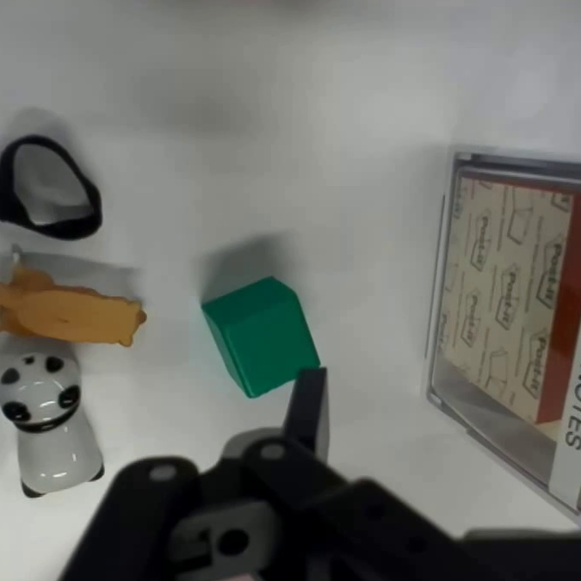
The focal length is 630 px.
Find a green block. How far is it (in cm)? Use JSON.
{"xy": [254, 317], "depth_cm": 21.9}
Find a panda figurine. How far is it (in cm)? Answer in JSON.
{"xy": [36, 377], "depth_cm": 19.9}
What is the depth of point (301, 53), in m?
0.227
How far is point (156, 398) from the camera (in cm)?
23.8
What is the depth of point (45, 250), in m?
0.207
